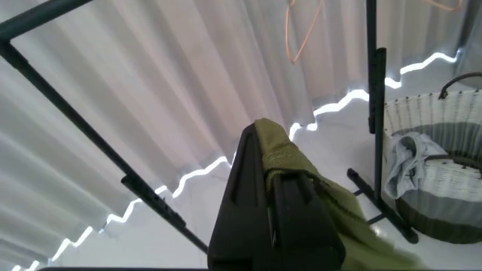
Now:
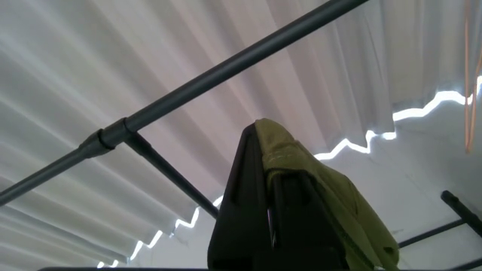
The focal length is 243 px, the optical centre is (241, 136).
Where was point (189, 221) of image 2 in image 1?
[121, 215]
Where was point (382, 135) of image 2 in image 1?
[307, 127]
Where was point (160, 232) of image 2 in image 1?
[89, 228]
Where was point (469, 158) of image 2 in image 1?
[369, 142]
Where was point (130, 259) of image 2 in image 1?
[52, 259]
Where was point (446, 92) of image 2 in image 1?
[356, 90]
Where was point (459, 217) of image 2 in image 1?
[358, 189]
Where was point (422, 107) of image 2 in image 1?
[337, 102]
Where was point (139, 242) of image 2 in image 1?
[66, 240]
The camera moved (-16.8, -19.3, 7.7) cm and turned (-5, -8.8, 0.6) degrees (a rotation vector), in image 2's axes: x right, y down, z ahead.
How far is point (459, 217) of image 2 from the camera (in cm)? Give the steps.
Match in image 1: (358, 189)
Lens distortion: small
Without the rotation = (358, 189) rotated by (5, 8.8, -0.6) degrees = (406, 169)
Parallax in x = 406 - 459 = -53 px
Pixels from centre = 406 - 241 = 165 px
Depth = (focal length * move right - pixels from centre * move ahead) / parallax = (243 * (-16.8) - 165 * 7.7) / (-53) = (-4082.4 - 1270.5) / (-53) = -5352.9 / (-53) = 101.0 cm
